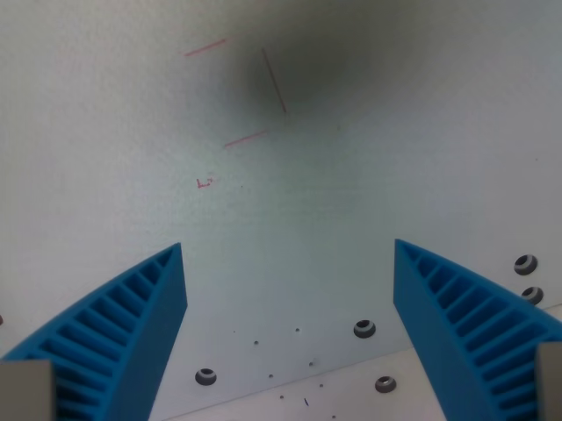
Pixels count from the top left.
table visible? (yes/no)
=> yes
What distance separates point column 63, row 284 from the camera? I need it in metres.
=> 0.329 metres
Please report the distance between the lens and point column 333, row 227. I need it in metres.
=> 0.318 metres
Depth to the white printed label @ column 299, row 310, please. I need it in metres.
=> no white printed label in this image
